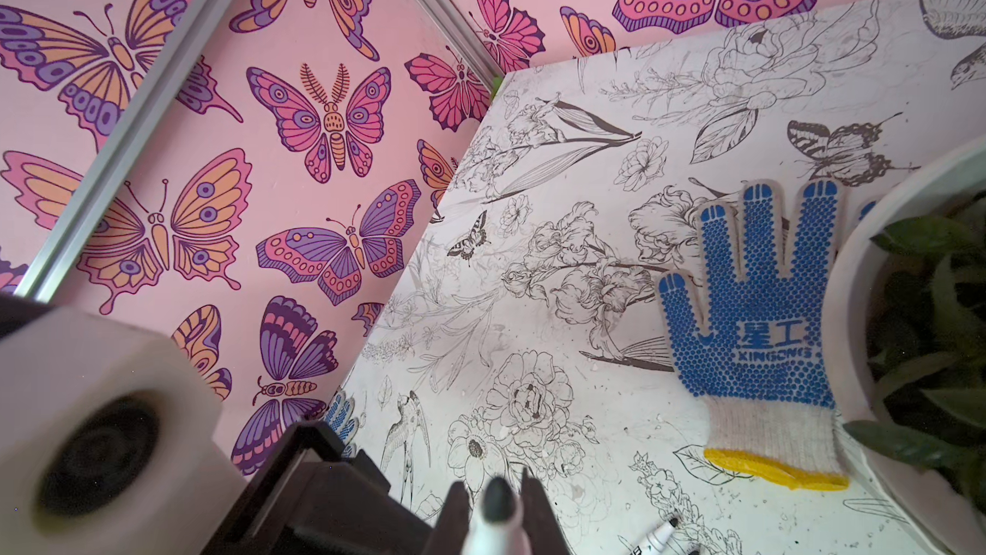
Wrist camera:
- Considering only the black cap at pixel (x=500, y=506) and the blue-dotted glove at pixel (x=744, y=342), is the blue-dotted glove at pixel (x=744, y=342) in the foreground or the background? Format: JSON
- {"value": "the background"}
- First claim: the blue-dotted glove at pixel (x=744, y=342) is closer to the camera than the black cap at pixel (x=500, y=506). Second claim: the black cap at pixel (x=500, y=506) is closer to the camera than the blue-dotted glove at pixel (x=744, y=342). Which should be rejected, the first claim or the second claim? Format: JSON
- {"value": "the first claim"}
- Panning a tight window horizontally from the blue-dotted glove at pixel (x=744, y=342) toward the black cap at pixel (x=500, y=506): is that a pan to the left or right? Format: JSON
- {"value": "left"}
- In the camera's view, shifting the gripper which way, left or right, would widen the sideways gap to the slim white marker pen at pixel (x=646, y=551)? Format: JSON
- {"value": "left"}
